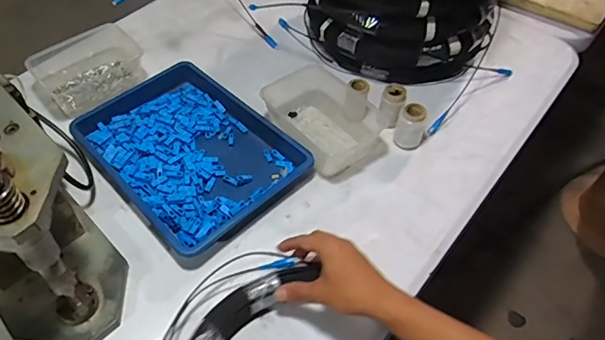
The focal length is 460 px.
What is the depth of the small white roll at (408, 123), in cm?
69.5
